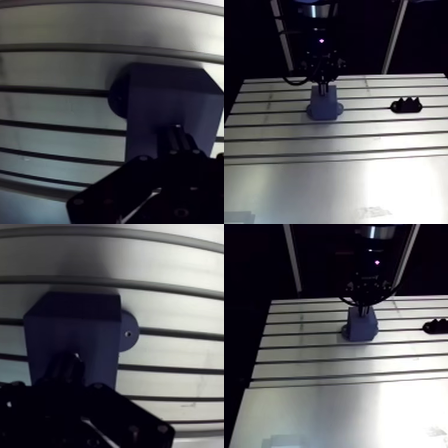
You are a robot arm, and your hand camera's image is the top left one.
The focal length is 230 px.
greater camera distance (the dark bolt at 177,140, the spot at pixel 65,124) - the spot at pixel 65,124
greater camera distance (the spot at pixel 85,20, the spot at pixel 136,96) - the spot at pixel 85,20
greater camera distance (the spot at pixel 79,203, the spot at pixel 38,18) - the spot at pixel 38,18
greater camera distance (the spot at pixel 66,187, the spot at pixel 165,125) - the spot at pixel 66,187
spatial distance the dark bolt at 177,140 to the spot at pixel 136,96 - 1.8 inches
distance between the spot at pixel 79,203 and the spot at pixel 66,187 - 10.1 inches
